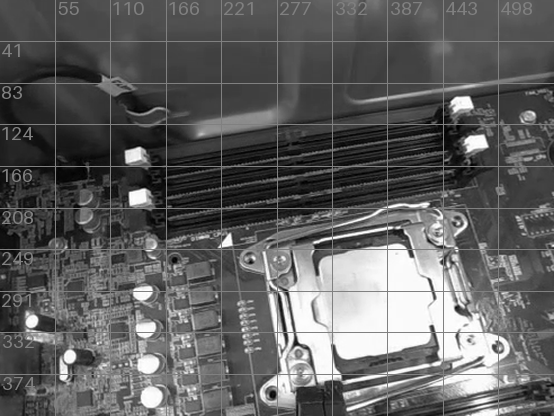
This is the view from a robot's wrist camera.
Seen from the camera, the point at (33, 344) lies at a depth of 17.8 centimetres.
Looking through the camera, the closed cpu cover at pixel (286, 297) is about 18.2 centimetres away.
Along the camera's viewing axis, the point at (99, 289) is 19.0 centimetres out.
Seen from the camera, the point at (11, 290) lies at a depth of 19.1 centimetres.
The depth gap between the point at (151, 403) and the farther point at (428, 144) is 4.3 centimetres.
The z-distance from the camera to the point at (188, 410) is 17.0 centimetres.
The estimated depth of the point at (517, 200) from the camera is 20.2 centimetres.
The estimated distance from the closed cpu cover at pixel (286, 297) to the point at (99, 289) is 8.0 centimetres.
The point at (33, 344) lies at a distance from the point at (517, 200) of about 21.8 centimetres.
